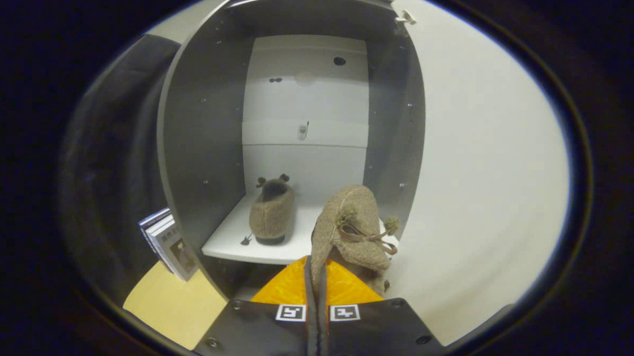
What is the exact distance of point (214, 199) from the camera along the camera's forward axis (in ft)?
0.99

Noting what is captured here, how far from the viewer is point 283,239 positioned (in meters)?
0.26

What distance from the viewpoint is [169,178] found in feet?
0.58

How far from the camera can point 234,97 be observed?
0.35 m

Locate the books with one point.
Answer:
[169,244]

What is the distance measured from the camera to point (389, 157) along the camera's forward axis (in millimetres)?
334

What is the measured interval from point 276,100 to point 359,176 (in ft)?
1.11

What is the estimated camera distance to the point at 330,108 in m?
0.44

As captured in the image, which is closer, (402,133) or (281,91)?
(402,133)

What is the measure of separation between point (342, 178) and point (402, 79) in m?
0.34

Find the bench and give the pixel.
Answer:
(169, 305)

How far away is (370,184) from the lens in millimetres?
433

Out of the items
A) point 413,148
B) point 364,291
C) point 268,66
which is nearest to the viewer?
point 364,291

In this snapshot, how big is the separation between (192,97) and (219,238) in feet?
0.90

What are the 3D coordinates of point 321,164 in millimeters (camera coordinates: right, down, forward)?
(12, -43, 476)

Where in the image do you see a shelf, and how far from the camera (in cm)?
[241, 229], 28.5 cm

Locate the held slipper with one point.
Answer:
(352, 231)

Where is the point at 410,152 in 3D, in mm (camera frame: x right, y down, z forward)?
(155, -52, 259)

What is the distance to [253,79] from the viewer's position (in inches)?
15.80

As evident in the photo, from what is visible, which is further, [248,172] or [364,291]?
[248,172]

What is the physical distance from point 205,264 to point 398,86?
515mm
